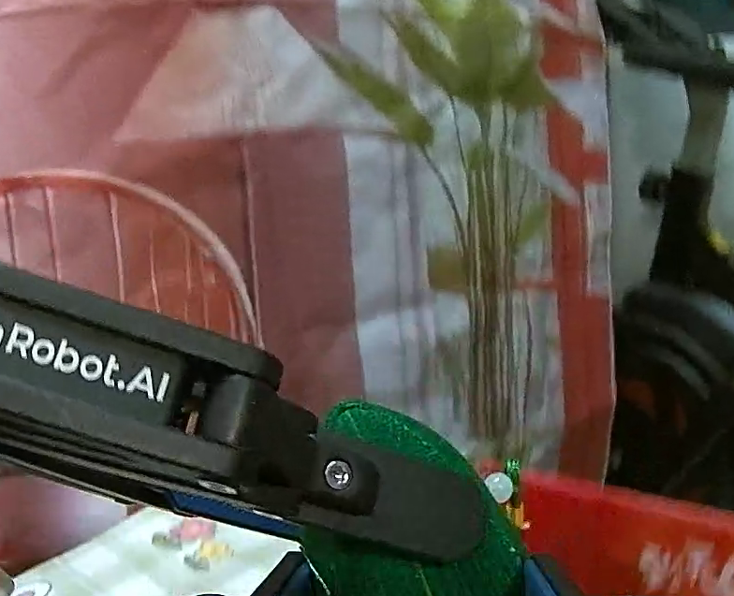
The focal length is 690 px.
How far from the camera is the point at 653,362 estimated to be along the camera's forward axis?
967 mm

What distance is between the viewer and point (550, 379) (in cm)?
87.5

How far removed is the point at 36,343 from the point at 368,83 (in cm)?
65.9

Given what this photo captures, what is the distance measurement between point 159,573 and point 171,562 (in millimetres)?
18

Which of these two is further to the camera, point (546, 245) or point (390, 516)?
point (546, 245)

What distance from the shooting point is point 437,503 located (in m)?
0.131

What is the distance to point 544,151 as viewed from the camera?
82.3cm

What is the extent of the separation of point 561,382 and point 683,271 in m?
0.255

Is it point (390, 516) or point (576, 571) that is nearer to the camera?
point (390, 516)

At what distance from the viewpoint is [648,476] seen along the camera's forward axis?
0.996 m

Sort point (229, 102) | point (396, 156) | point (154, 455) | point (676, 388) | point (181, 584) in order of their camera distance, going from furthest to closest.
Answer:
1. point (676, 388)
2. point (396, 156)
3. point (229, 102)
4. point (181, 584)
5. point (154, 455)

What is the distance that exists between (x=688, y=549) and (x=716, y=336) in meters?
0.692

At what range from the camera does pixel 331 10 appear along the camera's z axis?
657 millimetres

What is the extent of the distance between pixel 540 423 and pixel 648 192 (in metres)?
0.382

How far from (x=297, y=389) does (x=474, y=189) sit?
29.8cm

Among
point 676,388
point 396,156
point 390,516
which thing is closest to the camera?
point 390,516

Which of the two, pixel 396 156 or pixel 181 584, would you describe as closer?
pixel 181 584

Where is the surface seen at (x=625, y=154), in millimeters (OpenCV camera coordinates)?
(407, -239, 1052)

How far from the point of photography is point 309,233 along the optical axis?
0.681 metres

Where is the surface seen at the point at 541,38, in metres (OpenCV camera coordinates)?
(0.205, -0.323, 0.797)

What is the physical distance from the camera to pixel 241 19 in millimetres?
609

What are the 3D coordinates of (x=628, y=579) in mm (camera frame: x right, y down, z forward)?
(123, 131, 294)

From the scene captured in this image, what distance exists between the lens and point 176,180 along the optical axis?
0.602 m
